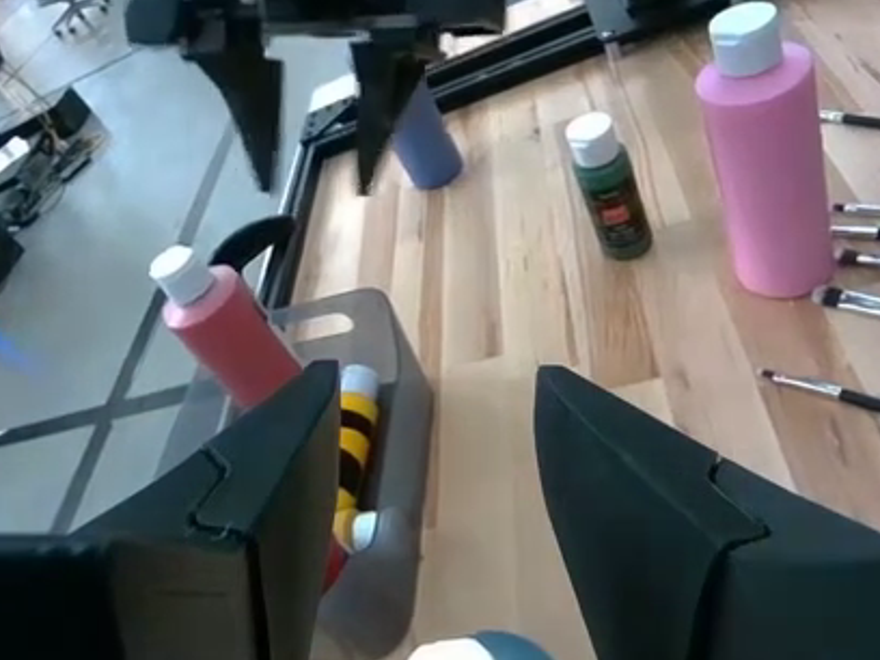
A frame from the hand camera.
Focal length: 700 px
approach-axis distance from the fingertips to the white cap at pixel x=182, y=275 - 0.20 m.
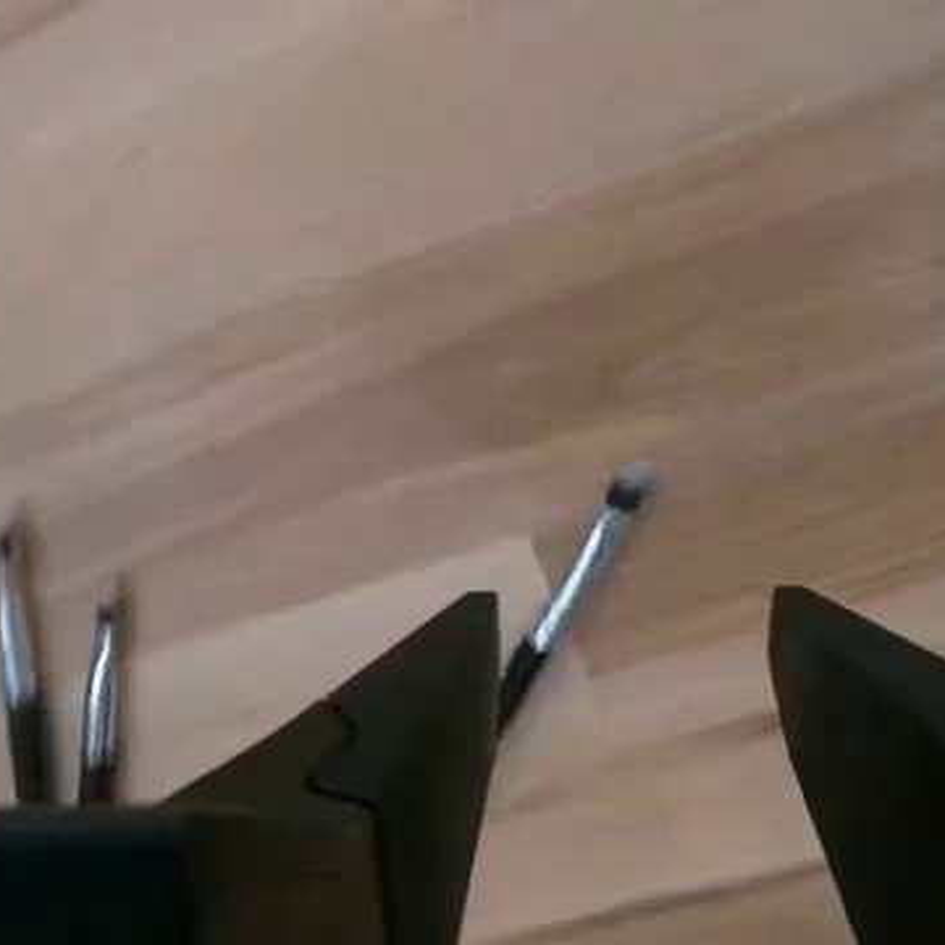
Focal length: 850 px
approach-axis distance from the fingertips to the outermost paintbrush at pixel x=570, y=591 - 0.04 m.
